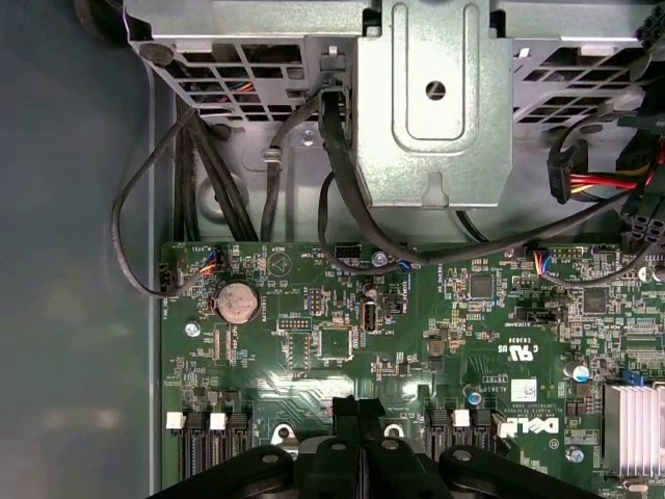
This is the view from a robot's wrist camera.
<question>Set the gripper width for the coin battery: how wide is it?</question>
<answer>0.8 inches.</answer>
